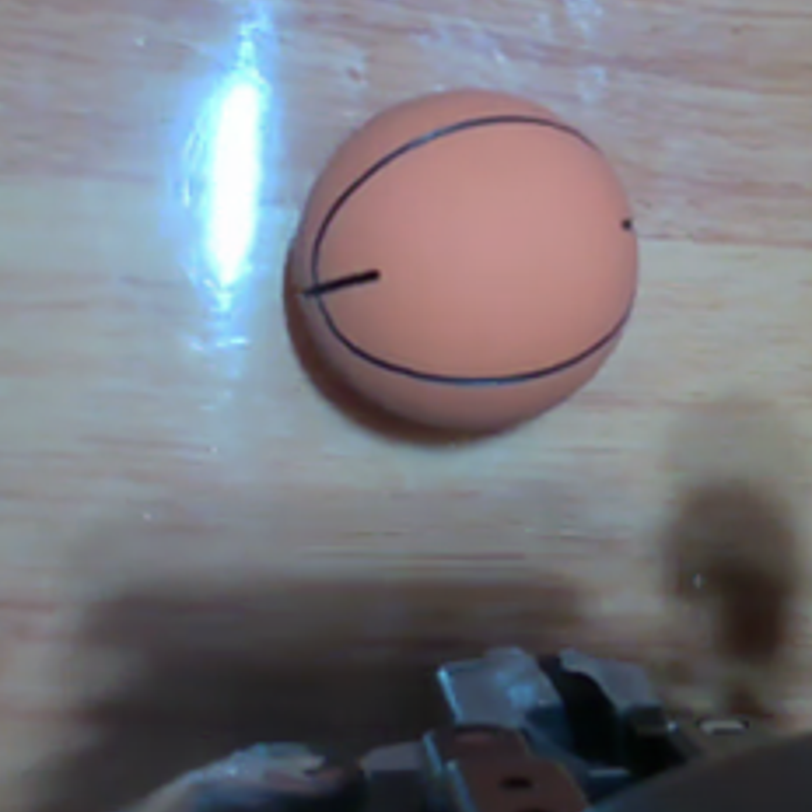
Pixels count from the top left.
To grasp the ball, what opening width is needed in centimeters? Tell me briefly.
5.7 cm, roughly.
How far into the scene is the ball, counting from the camera in centimeters? Tell me briefly.
Estimated at 25.5 cm.
